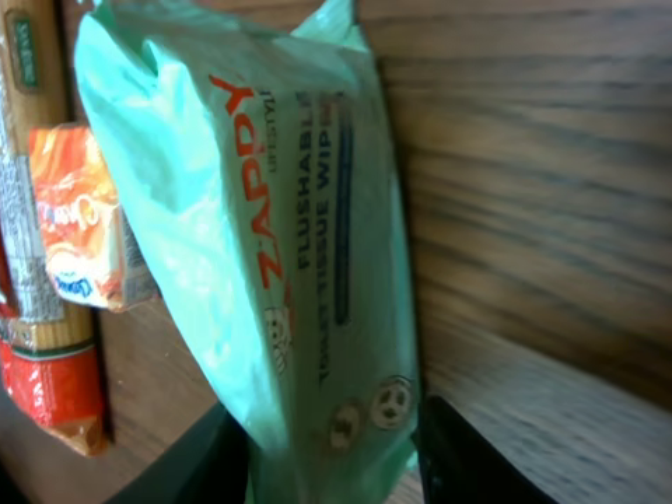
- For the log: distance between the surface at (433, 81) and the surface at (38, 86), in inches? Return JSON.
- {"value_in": 7.2}
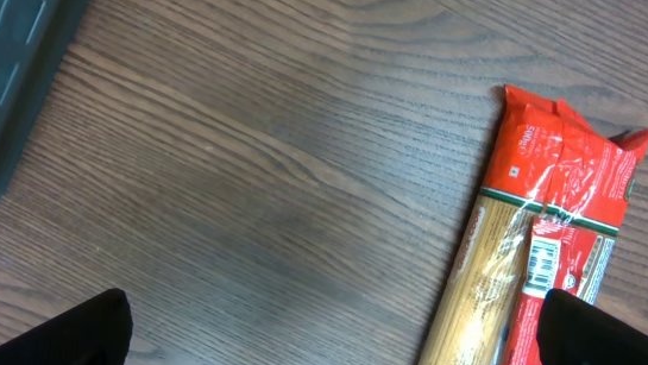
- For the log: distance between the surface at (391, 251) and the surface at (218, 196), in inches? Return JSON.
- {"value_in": 4.7}
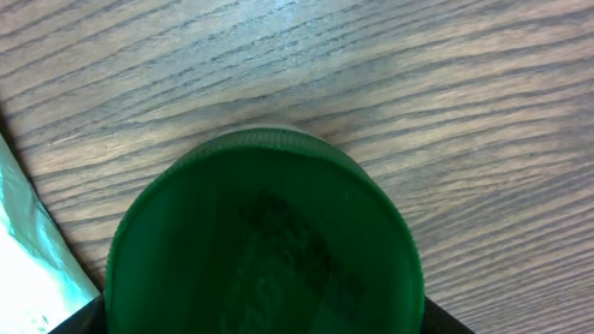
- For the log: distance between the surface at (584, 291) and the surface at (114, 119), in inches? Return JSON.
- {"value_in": 8.4}
